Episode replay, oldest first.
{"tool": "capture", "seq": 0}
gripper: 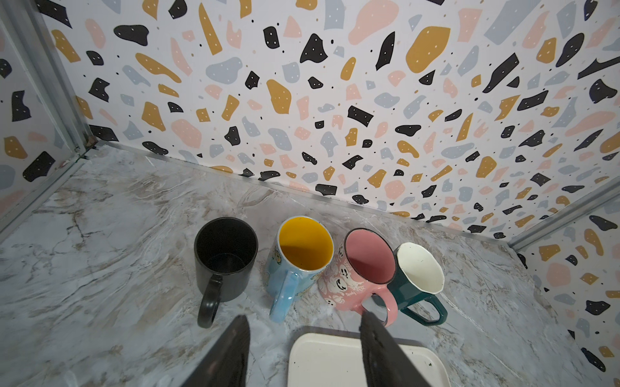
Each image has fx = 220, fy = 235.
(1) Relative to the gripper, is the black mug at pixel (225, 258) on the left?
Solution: yes
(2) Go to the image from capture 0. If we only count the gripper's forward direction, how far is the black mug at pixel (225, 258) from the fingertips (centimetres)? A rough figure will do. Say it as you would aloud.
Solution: twenty-three centimetres
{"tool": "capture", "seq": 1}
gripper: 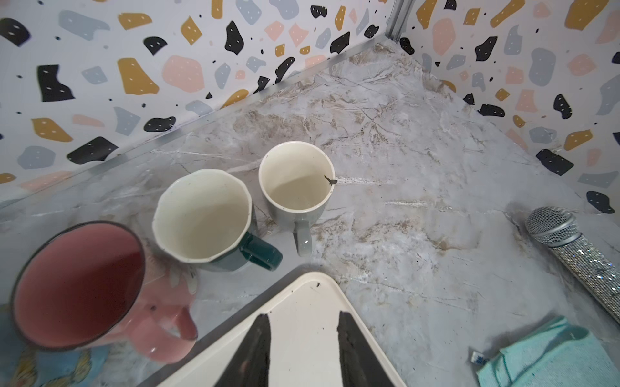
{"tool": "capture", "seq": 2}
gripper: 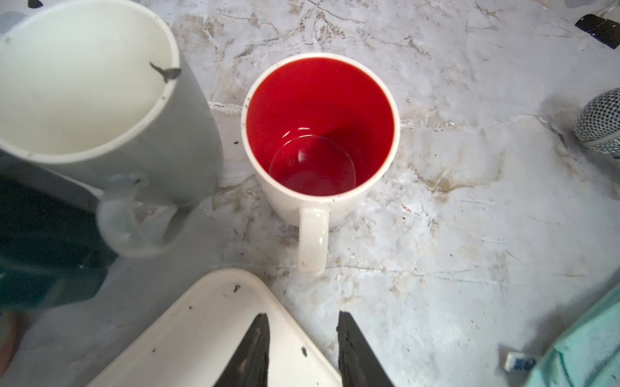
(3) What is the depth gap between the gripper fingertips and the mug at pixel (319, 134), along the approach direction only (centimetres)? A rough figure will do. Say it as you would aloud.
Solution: twelve centimetres
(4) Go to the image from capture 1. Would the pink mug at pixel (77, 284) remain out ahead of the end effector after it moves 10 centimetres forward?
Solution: no
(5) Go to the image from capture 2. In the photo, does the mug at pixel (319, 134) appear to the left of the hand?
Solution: no
